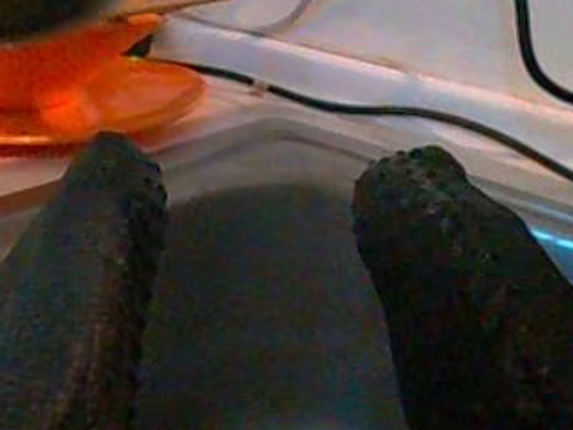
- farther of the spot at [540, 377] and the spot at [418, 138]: spot at [418, 138]
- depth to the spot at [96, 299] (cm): 7
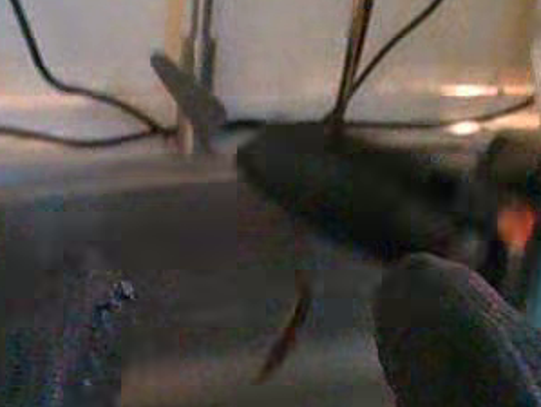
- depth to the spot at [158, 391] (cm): 54
